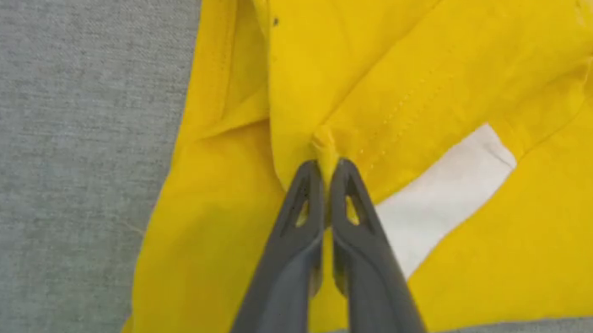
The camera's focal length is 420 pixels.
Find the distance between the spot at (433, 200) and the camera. 12.8 centimetres
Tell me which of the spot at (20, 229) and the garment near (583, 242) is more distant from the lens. The garment near (583, 242)
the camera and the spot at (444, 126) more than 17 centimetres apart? No
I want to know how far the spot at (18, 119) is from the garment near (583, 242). 19.0 centimetres
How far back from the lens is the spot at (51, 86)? 12.5 centimetres
